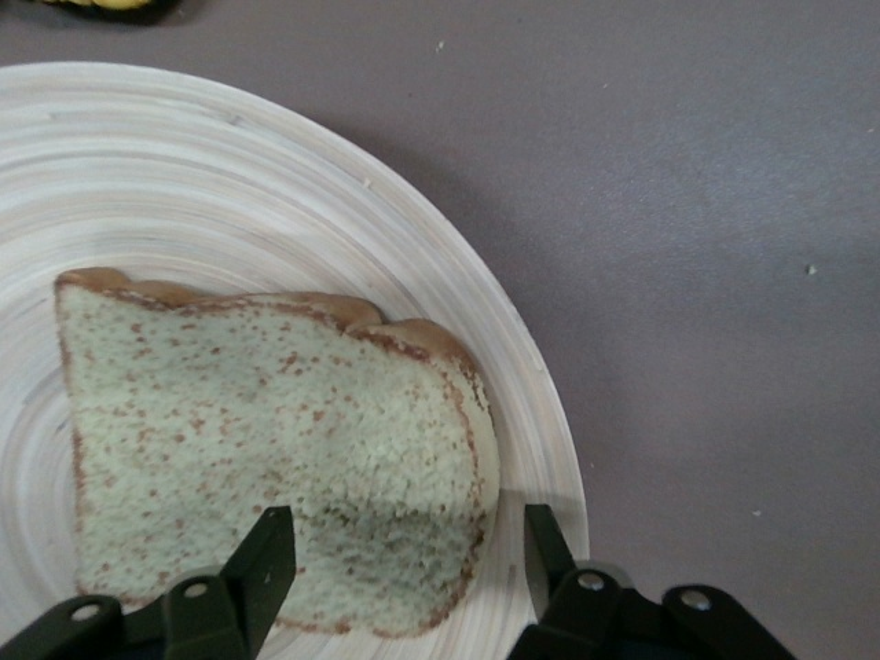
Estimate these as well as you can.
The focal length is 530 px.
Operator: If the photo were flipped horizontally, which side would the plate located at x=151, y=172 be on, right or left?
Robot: right
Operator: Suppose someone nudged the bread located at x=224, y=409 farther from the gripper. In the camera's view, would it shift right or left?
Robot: left
